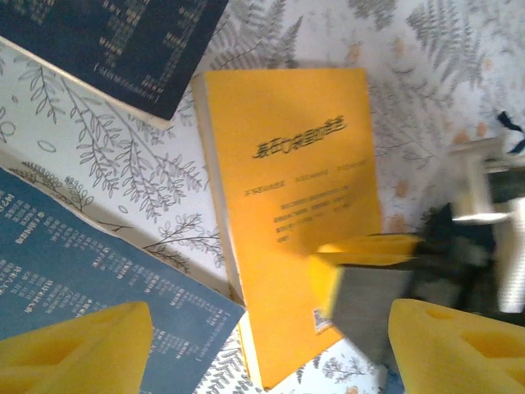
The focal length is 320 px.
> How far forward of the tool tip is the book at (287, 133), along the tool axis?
About 0.142 metres.
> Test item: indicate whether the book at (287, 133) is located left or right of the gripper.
Right, that's it.
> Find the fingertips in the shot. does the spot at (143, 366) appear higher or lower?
The spot at (143, 366) is lower in the shot.
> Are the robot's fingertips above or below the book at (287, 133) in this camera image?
The robot's fingertips appear below the book at (287, 133) in the camera image.
